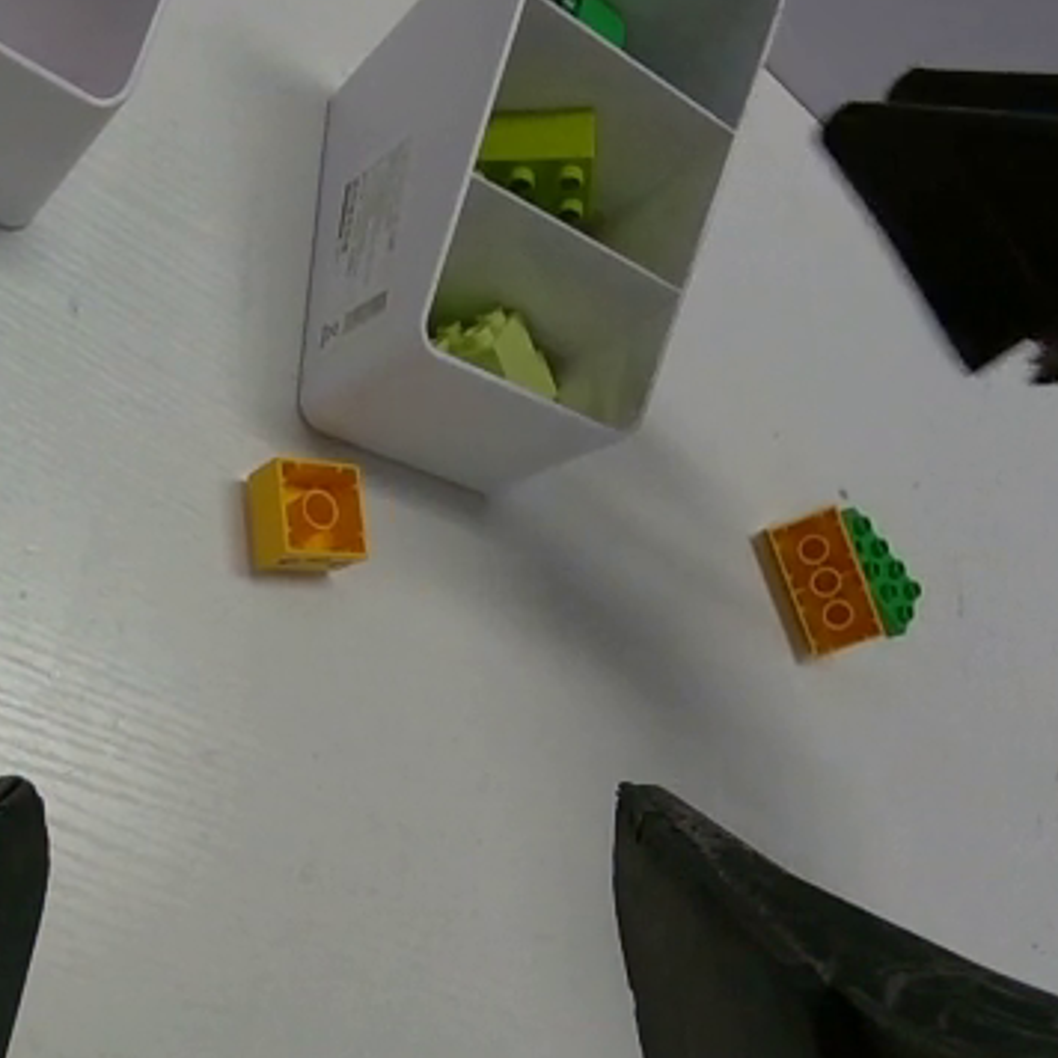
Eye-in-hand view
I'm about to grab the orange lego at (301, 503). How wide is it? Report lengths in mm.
38
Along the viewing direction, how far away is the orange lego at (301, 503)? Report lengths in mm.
372
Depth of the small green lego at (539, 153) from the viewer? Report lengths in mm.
376
